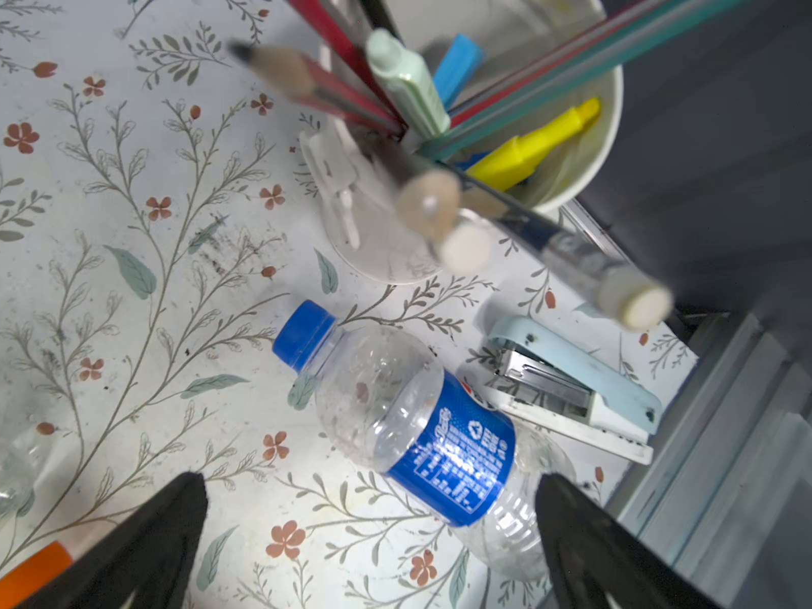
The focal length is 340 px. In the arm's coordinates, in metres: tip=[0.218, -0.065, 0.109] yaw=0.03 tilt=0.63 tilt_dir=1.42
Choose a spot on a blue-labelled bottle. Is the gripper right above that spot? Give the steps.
Blue-labelled bottle: at (402, 417)
Where the gripper would land: (345, 420)
Error right in the picture ≈ 0.020 m
Error up in the picture ≈ 0.010 m
Picture right, in the arm's axes = (cos(yaw), sin(yaw)) = (cos(0.03), sin(0.03)) = (1.000, 0.030)
Picture up, in the arm's axes = (-sin(yaw), cos(yaw)) = (-0.030, 1.000)
Move = error right * picture right + error up * picture up = 0.020 * (1.000, 0.030) + 0.010 * (-0.030, 1.000) = (0.020, 0.011) m
New position = tip + move = (0.218, -0.065) + (0.020, 0.011) = (0.238, -0.054) m
Length of the move = sqrt(0.020^2 + 0.011^2) = 0.023 m
Lined up (within 0.02 m)? 0.023 >= 0.02, so no
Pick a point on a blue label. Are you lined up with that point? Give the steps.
Blue label: at (456, 466)
Where the gripper would land: (345, 420)
Error right in the picture ≈ 0.042 m
Error up in the picture ≈ -0.007 m
Picture right, in the arm's axes = (cos(yaw), sin(yaw)) = (cos(0.03), sin(0.03)) = (1.000, 0.030)
Picture up, in the arm's axes = (-sin(yaw), cos(yaw)) = (-0.030, 1.000)
Move = error right * picture right + error up * picture up = 0.042 * (1.000, 0.030) + (-0.007) * (-0.030, 1.000) = (0.042, -0.006) m
New position = tip + move = (0.218, -0.065) + (0.042, -0.006) = (0.260, -0.071) m
Length of the move = sqrt(0.042^2 + (-0.006)^2) = 0.042 m
Lined up (within 0.02 m)? 0.042 >= 0.02, so no
